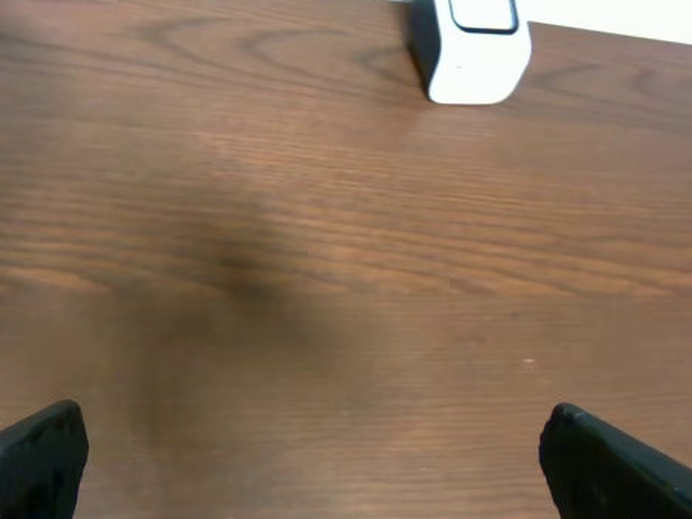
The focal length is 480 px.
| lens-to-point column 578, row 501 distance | 88 millimetres |
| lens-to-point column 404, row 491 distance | 292 millimetres |
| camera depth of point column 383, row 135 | 433 millimetres |
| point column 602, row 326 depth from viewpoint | 393 millimetres |
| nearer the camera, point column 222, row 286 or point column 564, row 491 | point column 564, row 491 |
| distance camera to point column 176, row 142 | 370 millimetres |
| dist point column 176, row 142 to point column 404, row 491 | 298 millimetres |
